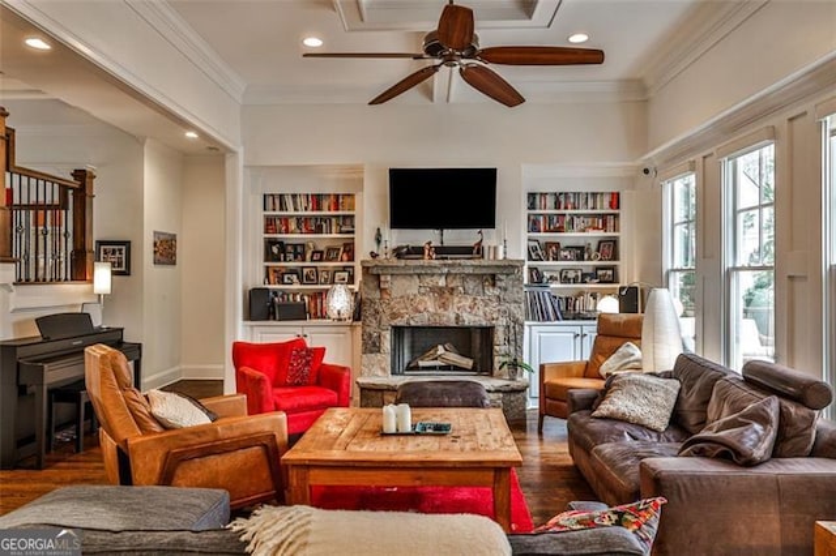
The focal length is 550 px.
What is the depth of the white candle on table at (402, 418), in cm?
304.9
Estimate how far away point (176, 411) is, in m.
2.922
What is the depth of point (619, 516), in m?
1.203
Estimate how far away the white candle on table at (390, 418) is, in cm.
302.5
